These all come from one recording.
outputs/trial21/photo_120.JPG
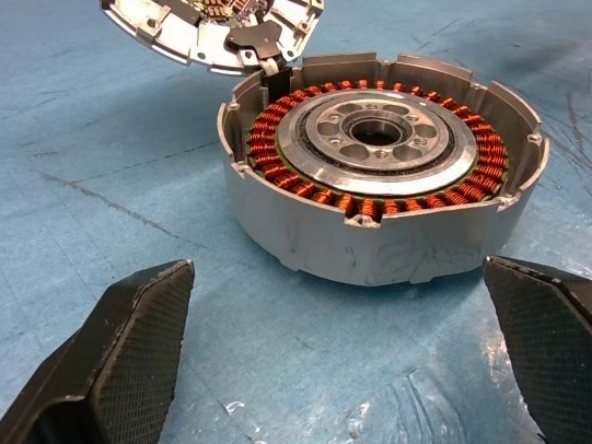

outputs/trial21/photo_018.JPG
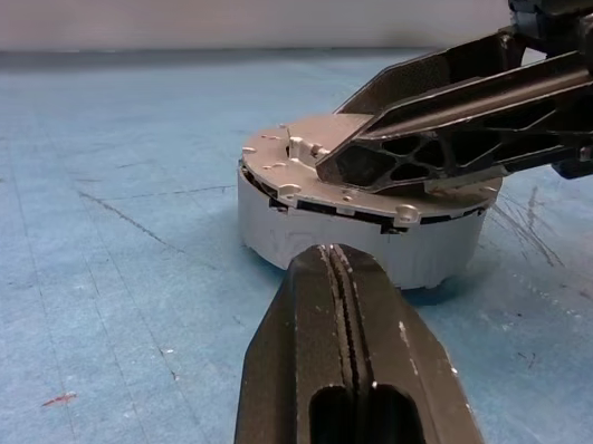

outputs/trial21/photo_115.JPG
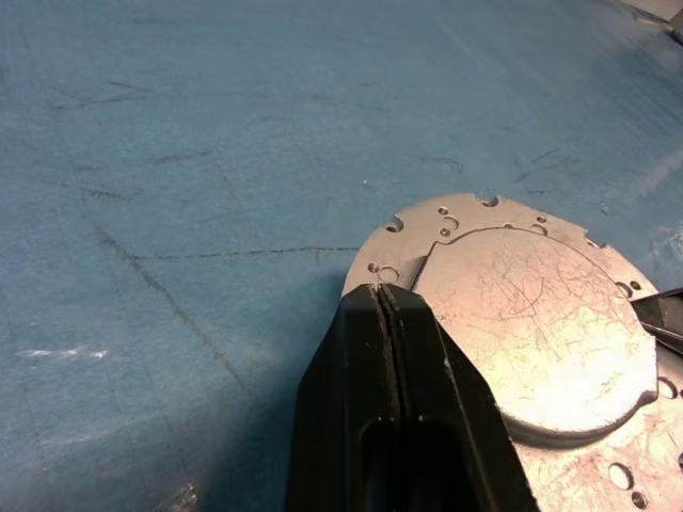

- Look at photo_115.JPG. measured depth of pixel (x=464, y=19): 36 cm
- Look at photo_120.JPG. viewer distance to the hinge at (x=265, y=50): 15 cm
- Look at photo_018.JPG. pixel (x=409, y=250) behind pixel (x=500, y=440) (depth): 3 cm
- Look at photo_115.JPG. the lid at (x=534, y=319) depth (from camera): 10 cm
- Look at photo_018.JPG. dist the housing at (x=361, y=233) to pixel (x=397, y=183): 2 cm
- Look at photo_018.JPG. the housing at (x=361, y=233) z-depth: 13 cm
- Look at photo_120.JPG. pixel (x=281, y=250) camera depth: 12 cm
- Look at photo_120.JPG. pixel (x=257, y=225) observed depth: 12 cm
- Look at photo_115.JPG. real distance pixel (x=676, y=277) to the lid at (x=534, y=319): 21 cm
